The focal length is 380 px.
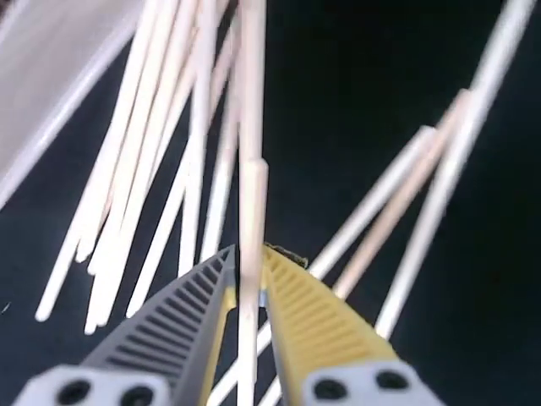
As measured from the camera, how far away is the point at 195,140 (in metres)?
0.158

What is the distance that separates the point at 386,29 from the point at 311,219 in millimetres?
79

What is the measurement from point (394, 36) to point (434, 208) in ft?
0.228

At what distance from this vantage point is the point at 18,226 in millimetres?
175

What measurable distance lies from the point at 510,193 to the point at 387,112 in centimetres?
6.0

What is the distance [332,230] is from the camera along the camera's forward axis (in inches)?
6.48

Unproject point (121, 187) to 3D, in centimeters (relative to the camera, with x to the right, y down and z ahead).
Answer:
(-6.0, -0.5, 16.5)

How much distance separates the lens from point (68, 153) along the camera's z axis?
16.4cm

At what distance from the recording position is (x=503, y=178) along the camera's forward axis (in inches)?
6.03

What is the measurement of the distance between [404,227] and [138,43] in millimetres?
130

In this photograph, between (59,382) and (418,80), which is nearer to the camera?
(59,382)

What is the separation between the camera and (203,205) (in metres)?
0.166

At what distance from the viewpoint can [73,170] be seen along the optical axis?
166mm

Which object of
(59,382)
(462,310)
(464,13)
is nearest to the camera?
(59,382)

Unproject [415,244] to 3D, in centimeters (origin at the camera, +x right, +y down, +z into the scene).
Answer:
(6.5, 2.0, 16.3)

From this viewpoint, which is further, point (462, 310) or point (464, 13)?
point (462, 310)

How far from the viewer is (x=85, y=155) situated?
0.536 feet

